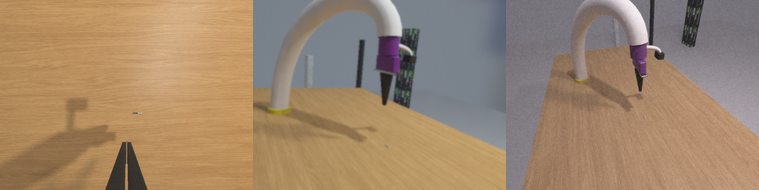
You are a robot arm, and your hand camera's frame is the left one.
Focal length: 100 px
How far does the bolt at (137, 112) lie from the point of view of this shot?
26.3 cm.

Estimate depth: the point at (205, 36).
25.4 cm.

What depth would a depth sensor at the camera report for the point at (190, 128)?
27.1 cm.

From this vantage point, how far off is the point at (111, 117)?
26.7 cm.

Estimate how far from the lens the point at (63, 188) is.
28.0 cm.

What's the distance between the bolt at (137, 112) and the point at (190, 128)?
14.4 cm.

